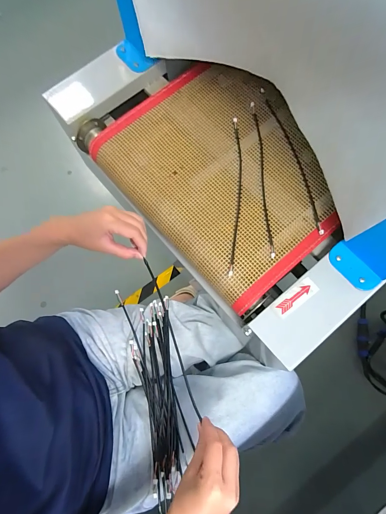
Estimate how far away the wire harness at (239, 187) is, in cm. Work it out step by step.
Edges: (237, 117), (232, 276)
Real span: about 25.5 cm
Span in the image = sqrt((237 - 232)^2 + (276 - 117)^2) = 159 px
Focal length: about 270 px
Depth = focal length * real span / span in the image = 270 * 25.5 / 159 = 43.3 cm
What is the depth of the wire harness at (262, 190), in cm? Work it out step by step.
Edges: (253, 102), (273, 260)
Real span: about 26.0 cm
Span in the image = sqrt((273 - 253)^2 + (260 - 102)^2) = 159 px
Depth = focal length * real span / span in the image = 270 * 26.0 / 159 = 44.2 cm
